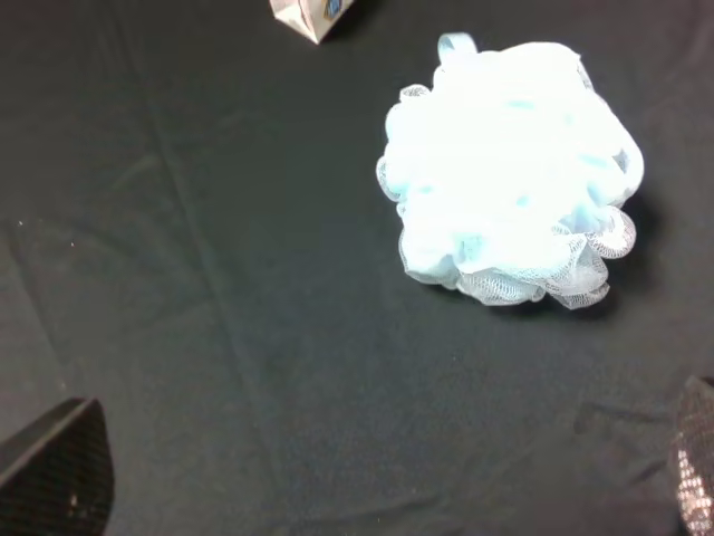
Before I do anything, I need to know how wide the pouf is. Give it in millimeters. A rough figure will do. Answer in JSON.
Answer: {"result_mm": 136}
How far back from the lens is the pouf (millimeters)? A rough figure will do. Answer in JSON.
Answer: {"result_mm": 329}
